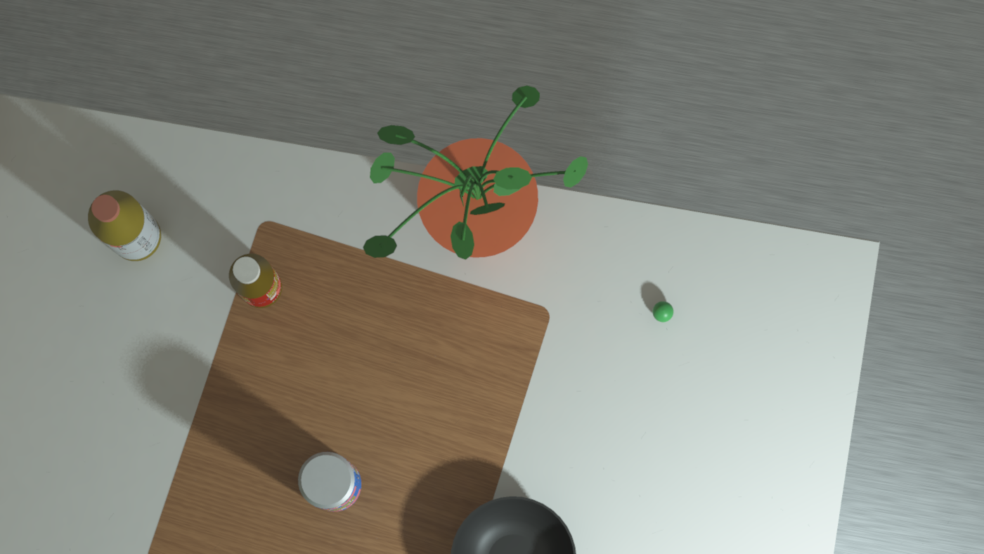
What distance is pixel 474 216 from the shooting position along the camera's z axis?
2474 millimetres

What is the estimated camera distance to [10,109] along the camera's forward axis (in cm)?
263.0

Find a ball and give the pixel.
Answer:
(663, 311)

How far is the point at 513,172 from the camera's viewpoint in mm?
2227

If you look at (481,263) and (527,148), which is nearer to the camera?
(481,263)

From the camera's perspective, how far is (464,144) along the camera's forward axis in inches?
97.88

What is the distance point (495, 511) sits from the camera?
2.526 metres

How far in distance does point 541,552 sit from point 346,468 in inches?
10.82

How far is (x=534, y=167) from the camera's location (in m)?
3.378

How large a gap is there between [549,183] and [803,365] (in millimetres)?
889

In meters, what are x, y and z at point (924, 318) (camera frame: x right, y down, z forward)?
(0.691, 0.066, 3.338)

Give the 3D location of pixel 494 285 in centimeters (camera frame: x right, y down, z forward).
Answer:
(0.3, 1.1, 259.3)

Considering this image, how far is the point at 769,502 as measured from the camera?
2552mm

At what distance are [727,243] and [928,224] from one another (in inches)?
34.09

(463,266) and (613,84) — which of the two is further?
(613,84)

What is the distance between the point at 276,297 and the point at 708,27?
1127 millimetres

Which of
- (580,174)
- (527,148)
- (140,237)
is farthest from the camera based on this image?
(527,148)

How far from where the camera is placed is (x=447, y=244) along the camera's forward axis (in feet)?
8.101
